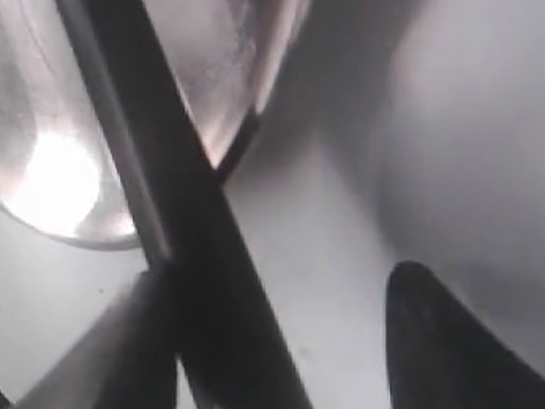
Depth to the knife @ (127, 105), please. About 4.7 inches.
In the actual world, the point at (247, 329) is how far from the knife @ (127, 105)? About 1.5 inches.
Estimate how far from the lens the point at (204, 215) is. About 4.6 inches.
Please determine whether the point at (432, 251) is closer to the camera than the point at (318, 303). Yep.
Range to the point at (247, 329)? About 4.6 inches.
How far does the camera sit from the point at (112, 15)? About 4.7 inches.
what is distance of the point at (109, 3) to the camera About 4.7 inches.
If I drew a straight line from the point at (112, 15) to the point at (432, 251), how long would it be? About 2.6 inches.
